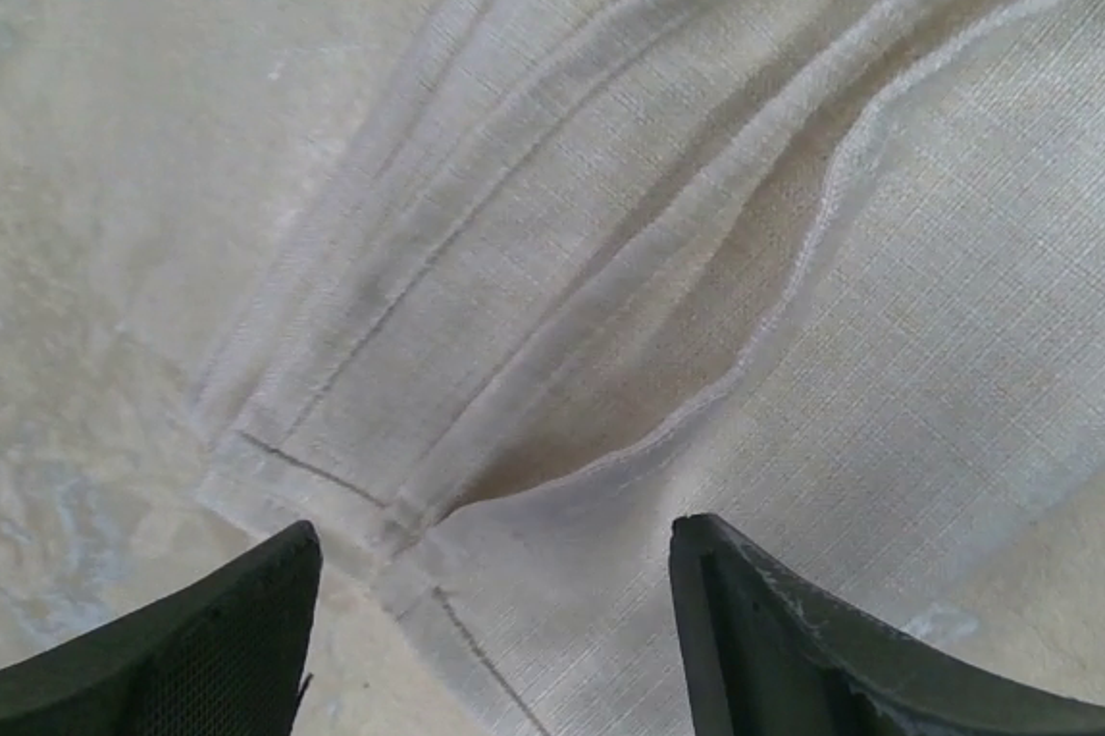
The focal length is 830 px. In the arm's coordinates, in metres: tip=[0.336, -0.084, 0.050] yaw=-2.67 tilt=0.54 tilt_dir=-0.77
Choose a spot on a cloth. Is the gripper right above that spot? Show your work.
Cloth: at (813, 212)
Going straight down, the gripper lands at: (542, 467)
Gap right in the picture ≈ 0.051 m
Gap up in the picture ≈ 0.055 m
Picture right, in the arm's axes = (cos(yaw), sin(yaw)) = (cos(-2.67), sin(-2.67)) = (-0.891, -0.454)
Picture up, in the arm's axes = (-sin(yaw), cos(yaw)) = (0.454, -0.891)
Move = gap right × picture right + gap up × picture up = 0.051 × (-0.891, -0.454) + 0.055 × (0.454, -0.891) = (-0.020, -0.072) m
New position = tip + move = (0.336, -0.084) + (-0.020, -0.072) = (0.316, -0.156) m
Length of the move = √((-0.020)² + (-0.072)²) = 0.075 m
Lined up (within 0.02 m)? 0.075 ≥ 0.02, so no
